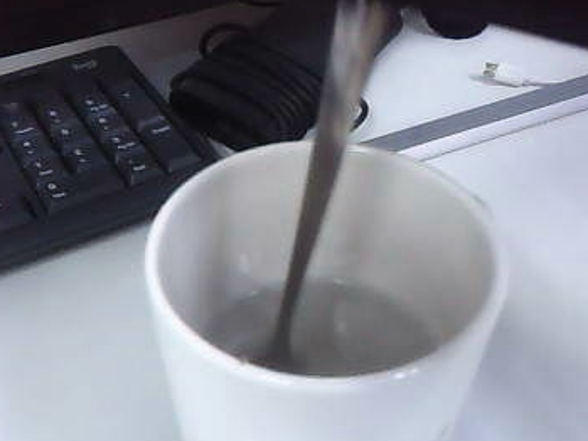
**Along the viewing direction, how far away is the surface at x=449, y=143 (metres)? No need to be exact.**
0.41 metres

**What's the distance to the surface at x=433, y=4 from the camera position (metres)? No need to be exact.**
0.13 metres

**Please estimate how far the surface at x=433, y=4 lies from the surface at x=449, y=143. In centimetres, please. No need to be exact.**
29 centimetres

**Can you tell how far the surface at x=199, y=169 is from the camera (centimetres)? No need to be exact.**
36 centimetres

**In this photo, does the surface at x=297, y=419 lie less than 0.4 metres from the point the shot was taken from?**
yep

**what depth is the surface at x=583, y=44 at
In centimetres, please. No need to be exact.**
13 centimetres

